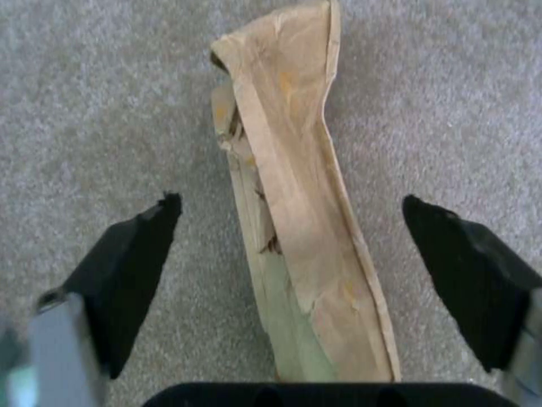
[INFO] lens-to-surface at (x=206, y=338) distance (mm): 160
[INFO] the surface at (x=126, y=240)–the surface at (x=206, y=338) distance (mm): 90
[INFO] camera-nearest of the surface at (x=126, y=240) and the surface at (x=27, y=181): surface at (x=126, y=240)
[INFO] the surface at (x=206, y=109) depth value (mm): 183
[INFO] more remote of the surface at (x=371, y=25) and the surface at (x=327, y=68): surface at (x=371, y=25)
[INFO] distance from the surface at (x=327, y=68) to the surface at (x=27, y=181) (mm): 181
